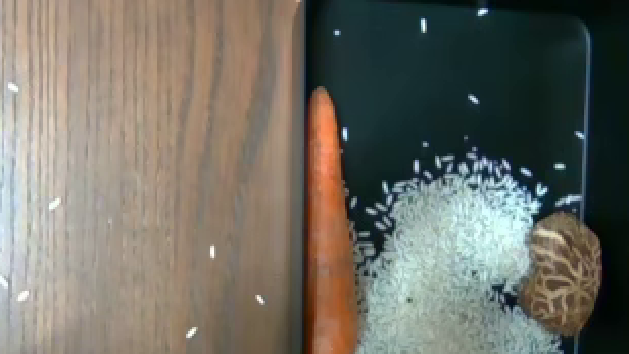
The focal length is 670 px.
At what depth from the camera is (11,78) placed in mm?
290

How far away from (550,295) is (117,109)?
235mm

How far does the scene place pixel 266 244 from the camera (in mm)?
327

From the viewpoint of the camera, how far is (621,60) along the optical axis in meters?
0.365

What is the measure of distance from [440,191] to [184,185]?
0.132m

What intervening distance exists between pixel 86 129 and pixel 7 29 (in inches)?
2.20

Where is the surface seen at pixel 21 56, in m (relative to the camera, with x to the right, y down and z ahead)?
(-0.132, -0.055, 0.292)

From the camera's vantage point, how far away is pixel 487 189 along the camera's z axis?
0.361 meters

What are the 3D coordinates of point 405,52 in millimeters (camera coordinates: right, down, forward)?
(44, -62, 347)

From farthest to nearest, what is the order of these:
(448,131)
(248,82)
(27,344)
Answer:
(448,131)
(248,82)
(27,344)

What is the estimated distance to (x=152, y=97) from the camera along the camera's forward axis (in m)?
0.310

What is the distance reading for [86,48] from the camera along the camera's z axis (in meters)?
0.301

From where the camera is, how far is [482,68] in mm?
361

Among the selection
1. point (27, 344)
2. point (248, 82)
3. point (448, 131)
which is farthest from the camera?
point (448, 131)

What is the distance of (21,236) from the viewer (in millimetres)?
290

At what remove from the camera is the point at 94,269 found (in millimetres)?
301

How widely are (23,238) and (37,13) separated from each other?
10.2 cm

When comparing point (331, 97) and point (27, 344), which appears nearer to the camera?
point (27, 344)

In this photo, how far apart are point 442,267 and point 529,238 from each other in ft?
0.174

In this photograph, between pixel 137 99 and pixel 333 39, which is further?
pixel 333 39

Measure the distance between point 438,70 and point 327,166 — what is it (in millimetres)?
84

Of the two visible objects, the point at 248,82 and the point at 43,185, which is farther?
the point at 248,82

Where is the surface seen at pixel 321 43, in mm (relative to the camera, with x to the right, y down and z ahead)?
(2, -64, 333)
